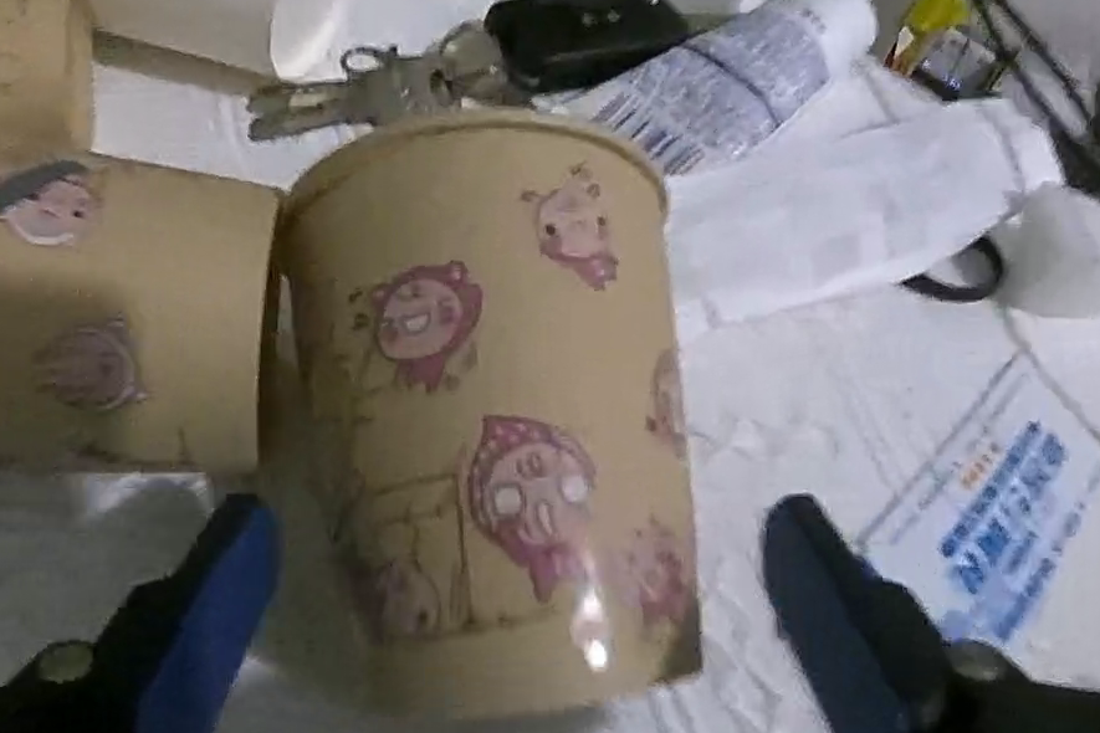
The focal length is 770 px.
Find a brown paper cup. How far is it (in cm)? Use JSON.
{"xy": [479, 276], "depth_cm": 10.6}
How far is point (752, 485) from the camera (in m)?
0.166
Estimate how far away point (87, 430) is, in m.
0.111
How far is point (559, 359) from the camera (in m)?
0.104
